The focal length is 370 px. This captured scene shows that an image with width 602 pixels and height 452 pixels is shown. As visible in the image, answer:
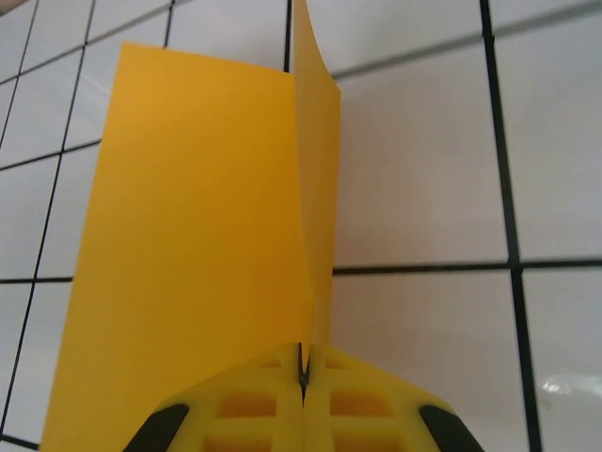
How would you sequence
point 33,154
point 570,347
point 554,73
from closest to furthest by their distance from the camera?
point 570,347, point 554,73, point 33,154

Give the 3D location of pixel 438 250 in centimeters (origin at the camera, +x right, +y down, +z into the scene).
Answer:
(5.5, 0.9, 14.7)

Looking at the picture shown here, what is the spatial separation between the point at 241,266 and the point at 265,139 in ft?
0.18

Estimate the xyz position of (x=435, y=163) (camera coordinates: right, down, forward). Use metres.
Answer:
(0.057, -0.027, 0.157)

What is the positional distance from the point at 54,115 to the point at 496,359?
14.22 inches

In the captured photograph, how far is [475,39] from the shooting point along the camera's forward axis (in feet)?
0.53

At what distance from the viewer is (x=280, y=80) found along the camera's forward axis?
170mm

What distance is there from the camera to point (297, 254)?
15.8 centimetres

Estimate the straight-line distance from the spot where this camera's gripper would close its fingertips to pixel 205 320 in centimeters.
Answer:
6.7

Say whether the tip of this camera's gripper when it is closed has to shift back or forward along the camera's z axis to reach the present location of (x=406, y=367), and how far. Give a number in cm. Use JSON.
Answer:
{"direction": "forward", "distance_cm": 4.8}

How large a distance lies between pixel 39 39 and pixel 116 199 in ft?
1.07

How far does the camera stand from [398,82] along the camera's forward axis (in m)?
0.17

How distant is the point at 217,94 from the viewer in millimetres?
165

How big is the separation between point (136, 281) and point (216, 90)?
8.8cm

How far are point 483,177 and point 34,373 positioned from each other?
0.29 m

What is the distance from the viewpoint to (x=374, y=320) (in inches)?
5.98

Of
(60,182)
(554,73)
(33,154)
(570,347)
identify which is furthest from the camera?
(33,154)

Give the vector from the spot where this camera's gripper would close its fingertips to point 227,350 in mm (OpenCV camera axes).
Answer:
(-30, 14, 54)

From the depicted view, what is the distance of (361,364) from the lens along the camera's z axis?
7.9 centimetres

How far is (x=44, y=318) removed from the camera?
0.25 meters

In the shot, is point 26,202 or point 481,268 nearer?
point 481,268

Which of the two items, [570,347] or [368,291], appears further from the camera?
[368,291]

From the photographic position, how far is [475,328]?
0.443 feet

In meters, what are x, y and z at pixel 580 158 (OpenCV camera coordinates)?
(0.102, -0.025, 0.133)

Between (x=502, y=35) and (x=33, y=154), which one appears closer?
(x=502, y=35)

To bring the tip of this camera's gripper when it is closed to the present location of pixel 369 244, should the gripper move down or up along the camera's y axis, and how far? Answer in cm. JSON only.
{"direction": "up", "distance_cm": 2.7}

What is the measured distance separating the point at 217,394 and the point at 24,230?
11.80 inches
